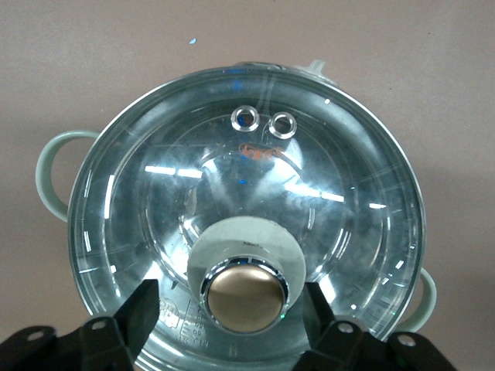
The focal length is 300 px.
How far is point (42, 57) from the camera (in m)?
0.299
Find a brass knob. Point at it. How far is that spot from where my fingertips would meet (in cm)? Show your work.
Where the fingertips would meet: pixel (231, 302), depth ≈ 16.4 cm
Brass knob: pixel (246, 299), depth ≈ 14.3 cm
Forward = object depth - fingertip depth = 14.3 - 16.4 = -2.1 cm
Right of the fingertips ≈ 0.9 cm
Down from the fingertips ≈ -0.9 cm
Total distance = √(forward² + right² + down²) = √((-2.1)² + 0.9² + (-0.9)²) = 2.5 cm
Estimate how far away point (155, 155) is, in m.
0.202
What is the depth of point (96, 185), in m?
0.194
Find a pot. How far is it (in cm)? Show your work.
Location: (246, 182)
Opposite edges: (74, 272), (411, 169)
Size in the image = √((411 - 74)² + (272 - 169)²) = 352 px
Real size ≈ 22.9 cm
Distance = focal length · real size / size in the image = 300 · 22.9 / 352 = 19.5 cm
